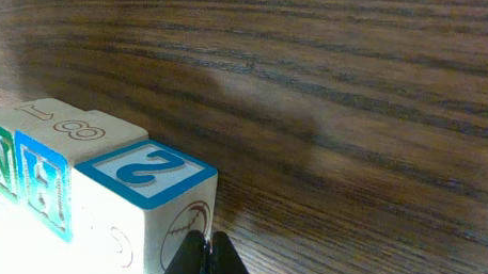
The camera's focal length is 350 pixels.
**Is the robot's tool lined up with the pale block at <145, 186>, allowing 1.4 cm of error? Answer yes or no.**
No.

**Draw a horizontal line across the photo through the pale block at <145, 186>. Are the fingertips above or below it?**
Below.

